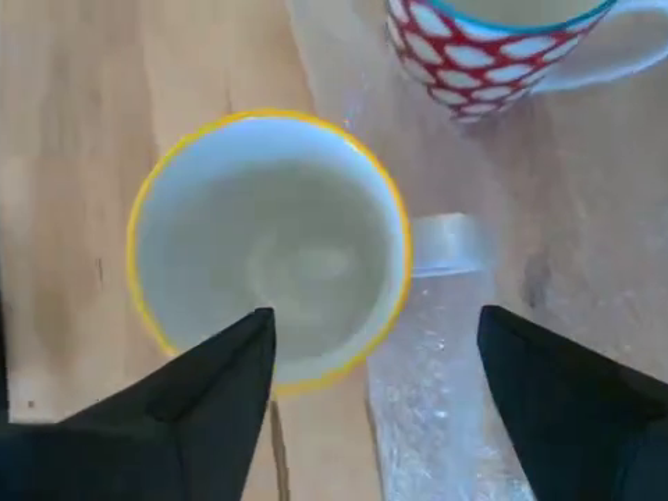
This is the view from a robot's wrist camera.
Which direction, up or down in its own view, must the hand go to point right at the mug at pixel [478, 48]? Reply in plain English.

Up in the wrist-cam view.

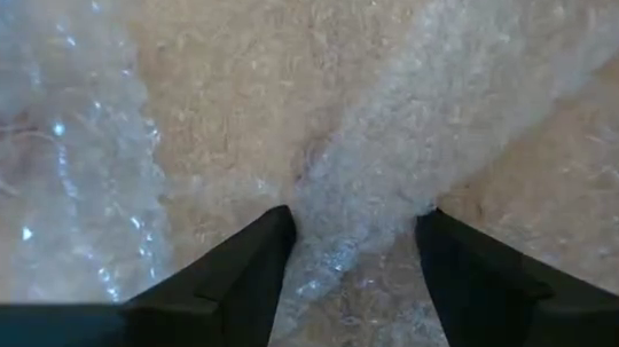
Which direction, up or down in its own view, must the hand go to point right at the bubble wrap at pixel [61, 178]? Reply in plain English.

Up in the wrist-cam view.

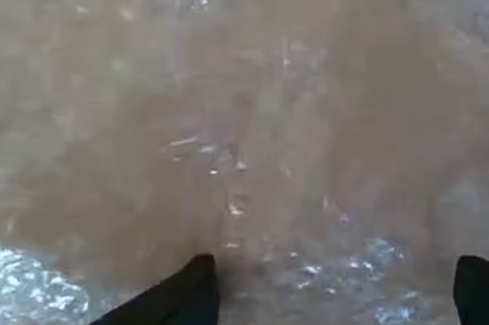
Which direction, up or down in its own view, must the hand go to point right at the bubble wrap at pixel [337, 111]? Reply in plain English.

Up in the wrist-cam view.

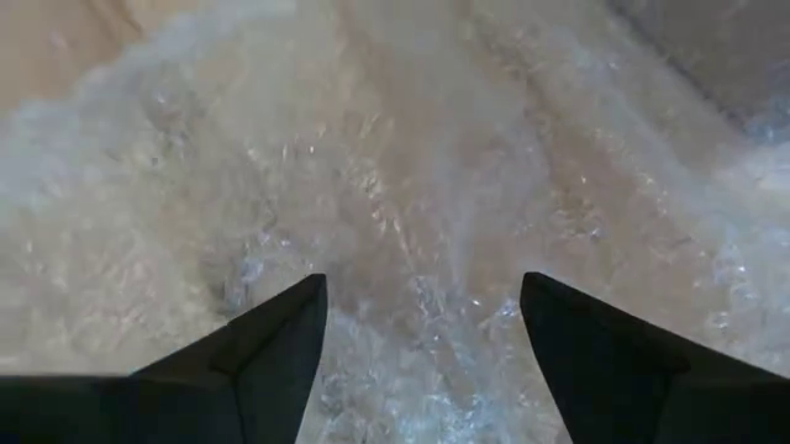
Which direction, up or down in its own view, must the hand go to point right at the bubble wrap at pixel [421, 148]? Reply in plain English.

Up in the wrist-cam view.

